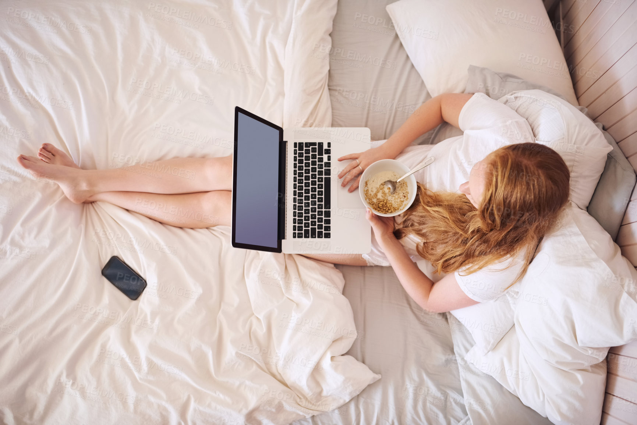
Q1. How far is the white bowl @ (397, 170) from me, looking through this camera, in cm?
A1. 105.9 cm or so.

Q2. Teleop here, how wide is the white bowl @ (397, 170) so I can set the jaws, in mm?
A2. Maybe 154 mm.

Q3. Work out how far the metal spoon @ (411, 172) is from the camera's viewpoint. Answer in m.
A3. 0.985 m from the camera.

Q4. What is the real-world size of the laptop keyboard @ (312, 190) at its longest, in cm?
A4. About 27.1 cm.

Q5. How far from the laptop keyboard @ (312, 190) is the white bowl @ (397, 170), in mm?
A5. The distance is about 243 mm.

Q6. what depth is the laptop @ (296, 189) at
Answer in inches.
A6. Maybe 43.8 in.

